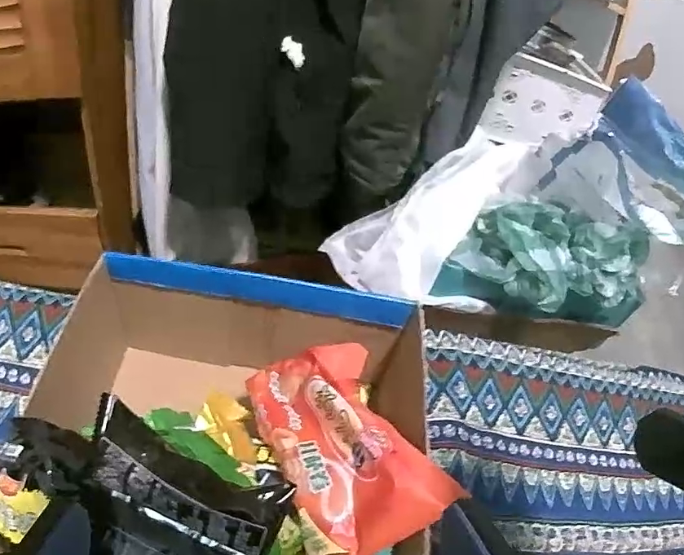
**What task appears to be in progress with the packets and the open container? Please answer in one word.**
Sorting

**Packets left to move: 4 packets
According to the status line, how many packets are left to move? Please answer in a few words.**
4 packets

**Which is further off, the black packet at [175, 502] or the spot at [437, 222]? Tell me briefly.**
the spot at [437, 222]

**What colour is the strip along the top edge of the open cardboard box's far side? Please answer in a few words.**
Bright blue

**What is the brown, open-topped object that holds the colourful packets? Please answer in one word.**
Box

**The cardboard box at [257, 290] or the spot at pixel [67, 376]: which one is nearer the camera? Tell me briefly.**
The spot at pixel [67, 376] sits closer.

**Which sits closer to the camera, the spot at pixel [422, 144] or the orange packet at [338, 461], in this frame? Tell me briefly.**
Closer: the orange packet at [338, 461]

